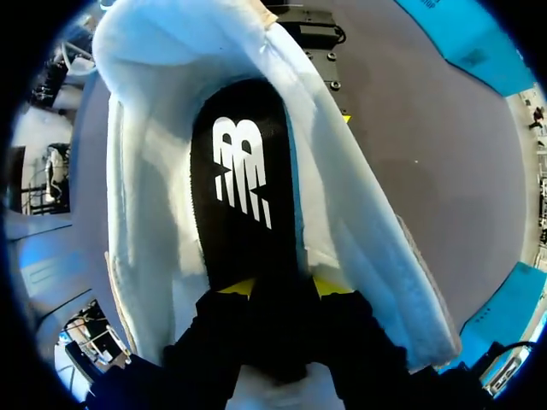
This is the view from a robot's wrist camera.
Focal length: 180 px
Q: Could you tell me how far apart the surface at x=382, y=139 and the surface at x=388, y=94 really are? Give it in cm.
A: 4.8
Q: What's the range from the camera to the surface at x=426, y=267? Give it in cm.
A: 12.5
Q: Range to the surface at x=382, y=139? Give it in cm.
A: 11.8
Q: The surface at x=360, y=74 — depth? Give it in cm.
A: 11.2
